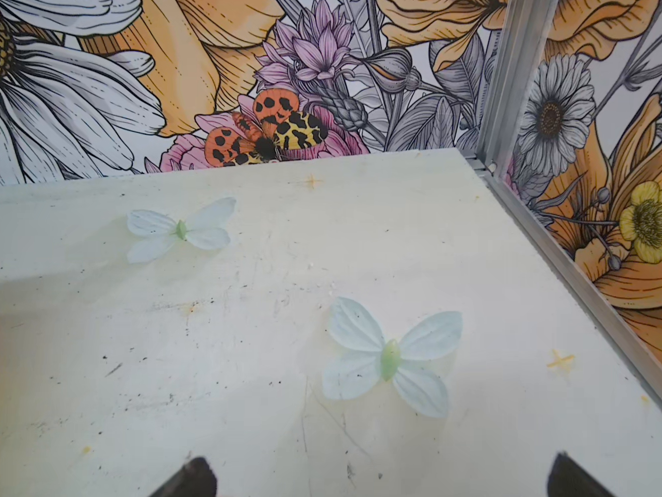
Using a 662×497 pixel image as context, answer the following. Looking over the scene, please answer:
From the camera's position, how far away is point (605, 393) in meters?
0.196

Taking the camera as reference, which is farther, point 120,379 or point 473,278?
point 473,278

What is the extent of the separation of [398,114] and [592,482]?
434mm

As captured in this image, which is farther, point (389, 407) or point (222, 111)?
point (222, 111)

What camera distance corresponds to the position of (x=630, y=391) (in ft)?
0.637

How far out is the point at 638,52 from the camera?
0.856ft

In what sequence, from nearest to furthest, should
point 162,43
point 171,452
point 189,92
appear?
point 171,452, point 162,43, point 189,92

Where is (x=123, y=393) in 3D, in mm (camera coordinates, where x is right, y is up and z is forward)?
(-133, -90, 238)

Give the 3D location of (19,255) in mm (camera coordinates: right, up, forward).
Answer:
(-277, -8, 353)

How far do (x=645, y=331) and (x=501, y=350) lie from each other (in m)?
0.158

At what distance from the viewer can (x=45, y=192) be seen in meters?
0.435

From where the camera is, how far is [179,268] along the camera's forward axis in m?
0.322

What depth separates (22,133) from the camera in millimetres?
427

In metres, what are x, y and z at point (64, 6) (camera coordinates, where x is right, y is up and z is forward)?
(-0.237, 0.204, 0.369)

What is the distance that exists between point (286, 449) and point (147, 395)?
0.332 feet

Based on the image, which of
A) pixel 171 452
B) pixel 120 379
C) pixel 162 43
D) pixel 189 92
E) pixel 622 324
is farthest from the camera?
pixel 189 92

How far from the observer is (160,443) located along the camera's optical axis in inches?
8.26

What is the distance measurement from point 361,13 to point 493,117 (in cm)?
20.3

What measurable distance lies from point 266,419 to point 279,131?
33.3cm

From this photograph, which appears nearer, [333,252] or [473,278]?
[473,278]

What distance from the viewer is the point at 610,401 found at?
192 millimetres

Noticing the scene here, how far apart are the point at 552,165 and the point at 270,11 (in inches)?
13.42

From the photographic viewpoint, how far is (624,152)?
10.87 inches
